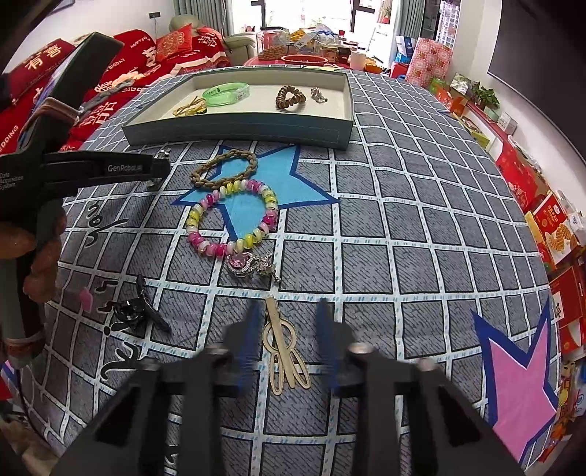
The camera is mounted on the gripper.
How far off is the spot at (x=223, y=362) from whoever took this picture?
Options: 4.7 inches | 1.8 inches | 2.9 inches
2.9 inches
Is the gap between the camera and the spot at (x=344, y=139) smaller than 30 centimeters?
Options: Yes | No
Yes
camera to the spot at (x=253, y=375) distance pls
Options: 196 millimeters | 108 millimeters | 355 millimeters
108 millimeters
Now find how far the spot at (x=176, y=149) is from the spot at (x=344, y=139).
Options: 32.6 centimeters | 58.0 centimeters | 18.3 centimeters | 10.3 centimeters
18.3 centimeters
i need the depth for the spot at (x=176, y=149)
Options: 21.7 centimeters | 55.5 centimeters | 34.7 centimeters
21.7 centimeters
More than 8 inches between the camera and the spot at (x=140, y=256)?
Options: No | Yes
No
